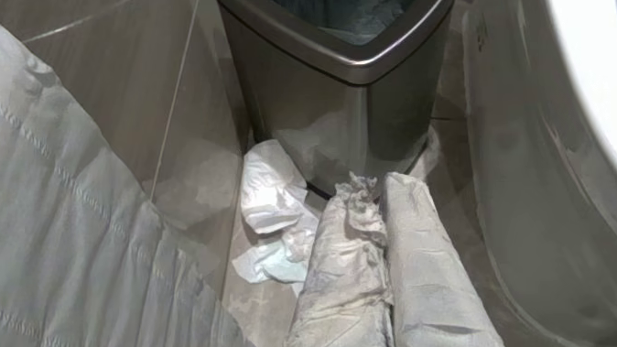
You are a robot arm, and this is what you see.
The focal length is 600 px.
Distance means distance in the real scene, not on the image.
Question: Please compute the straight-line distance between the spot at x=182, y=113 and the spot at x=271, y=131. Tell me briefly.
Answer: 21.2 cm or so.

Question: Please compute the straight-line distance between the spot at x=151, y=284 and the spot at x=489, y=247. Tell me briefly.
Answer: 58.2 cm or so.

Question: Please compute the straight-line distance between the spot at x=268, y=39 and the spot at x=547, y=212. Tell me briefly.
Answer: 33.2 cm or so.

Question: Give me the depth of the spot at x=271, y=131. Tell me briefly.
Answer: It's roughly 78.9 cm from the lens.

